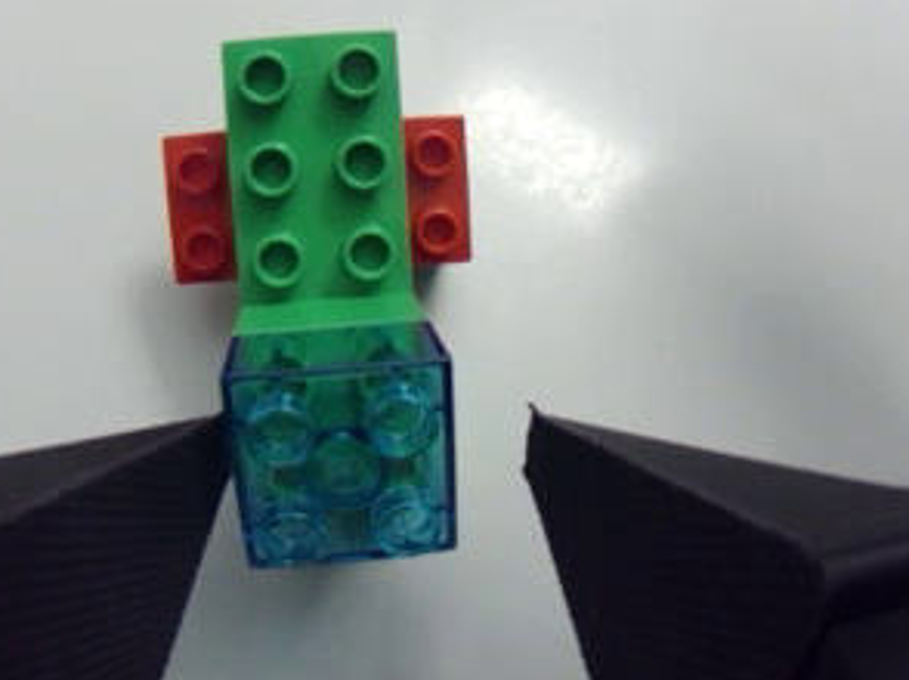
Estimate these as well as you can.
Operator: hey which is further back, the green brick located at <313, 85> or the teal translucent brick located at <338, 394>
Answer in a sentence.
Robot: The green brick is farther.
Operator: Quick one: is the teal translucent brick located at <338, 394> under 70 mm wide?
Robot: Yes.
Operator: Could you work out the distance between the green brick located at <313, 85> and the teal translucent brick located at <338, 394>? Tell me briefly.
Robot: Somewhere around 52 mm.
